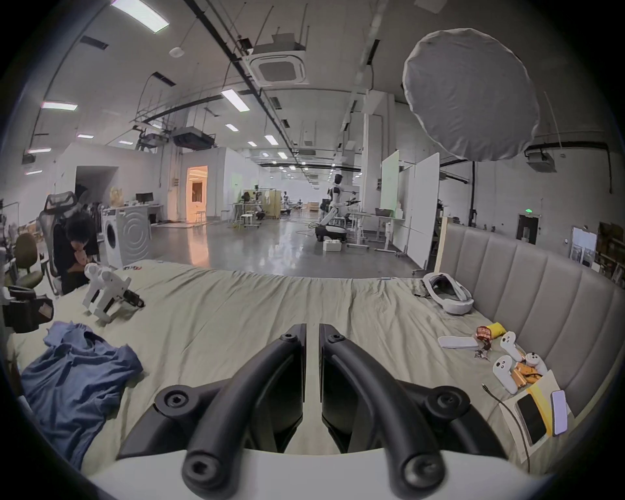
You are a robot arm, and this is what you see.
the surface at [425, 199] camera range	245 cm
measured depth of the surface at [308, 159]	691 cm
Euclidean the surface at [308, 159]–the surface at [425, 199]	564 cm
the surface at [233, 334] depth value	47 cm
